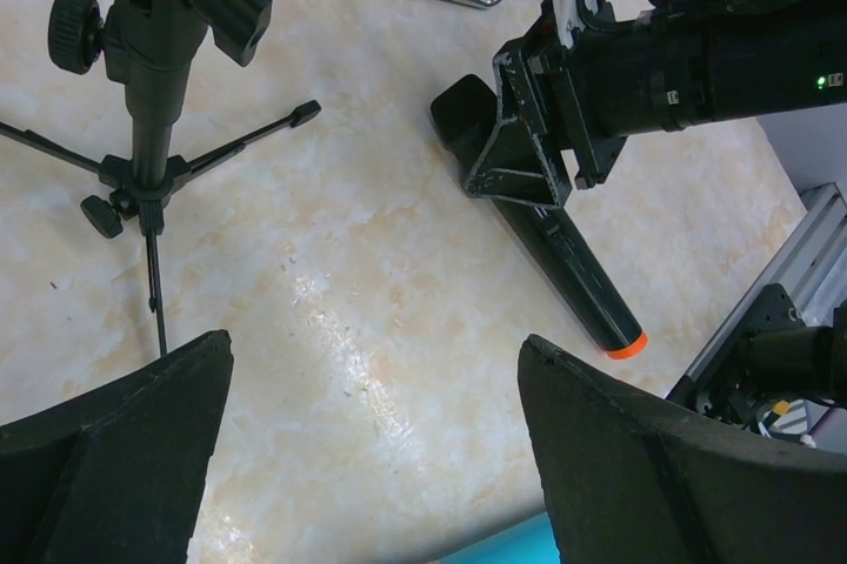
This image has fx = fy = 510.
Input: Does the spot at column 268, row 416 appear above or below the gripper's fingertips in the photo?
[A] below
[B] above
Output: A
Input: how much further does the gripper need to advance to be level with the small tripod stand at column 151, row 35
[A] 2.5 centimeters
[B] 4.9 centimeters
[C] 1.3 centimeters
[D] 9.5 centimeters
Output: B
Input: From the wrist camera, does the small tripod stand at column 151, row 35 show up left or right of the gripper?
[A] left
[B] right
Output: A
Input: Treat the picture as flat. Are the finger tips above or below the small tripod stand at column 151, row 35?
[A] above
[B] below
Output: B
